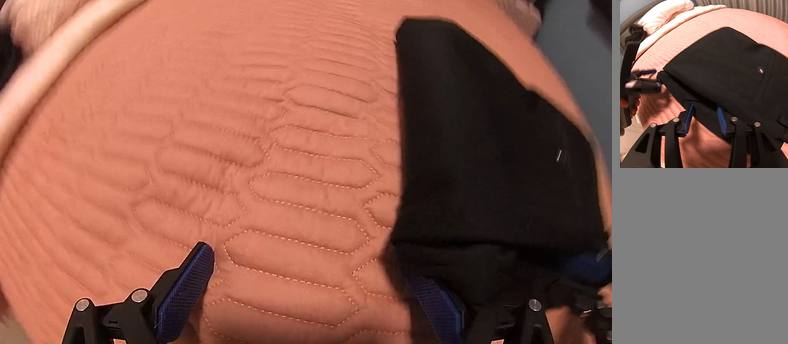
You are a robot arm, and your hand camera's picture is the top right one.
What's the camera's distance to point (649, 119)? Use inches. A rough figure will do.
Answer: 7 inches
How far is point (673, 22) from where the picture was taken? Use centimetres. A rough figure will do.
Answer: 58 centimetres
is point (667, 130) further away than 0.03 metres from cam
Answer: Yep
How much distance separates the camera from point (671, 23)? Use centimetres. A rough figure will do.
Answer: 58 centimetres
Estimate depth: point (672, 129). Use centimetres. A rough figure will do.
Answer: 6 centimetres
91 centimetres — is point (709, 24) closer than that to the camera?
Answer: Yep
